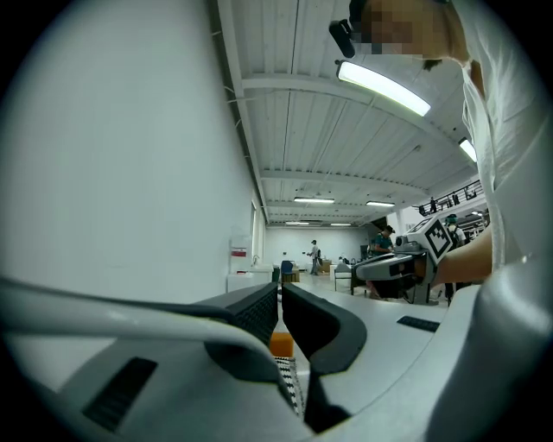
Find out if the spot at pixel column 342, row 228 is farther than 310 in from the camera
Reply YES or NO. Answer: NO.
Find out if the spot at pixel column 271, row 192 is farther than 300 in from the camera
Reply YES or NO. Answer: NO.
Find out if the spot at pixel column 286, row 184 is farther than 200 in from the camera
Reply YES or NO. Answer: NO.
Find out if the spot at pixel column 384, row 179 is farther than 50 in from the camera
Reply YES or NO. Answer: YES.
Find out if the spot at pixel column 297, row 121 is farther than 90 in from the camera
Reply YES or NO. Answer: NO.
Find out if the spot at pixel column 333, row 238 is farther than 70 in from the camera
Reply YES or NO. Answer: YES.
